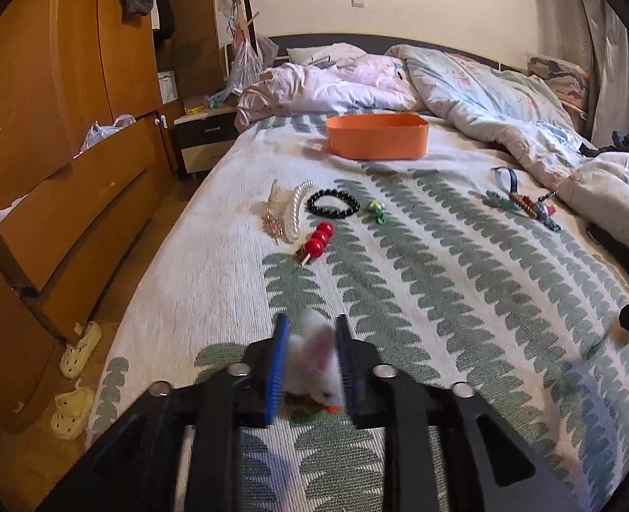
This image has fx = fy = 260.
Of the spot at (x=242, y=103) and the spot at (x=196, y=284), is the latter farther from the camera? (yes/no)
No.

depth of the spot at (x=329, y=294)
Roughly 21.8 cm.

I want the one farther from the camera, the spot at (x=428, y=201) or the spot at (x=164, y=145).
The spot at (x=164, y=145).

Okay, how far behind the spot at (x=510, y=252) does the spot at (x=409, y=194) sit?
Roughly 13.3 cm.

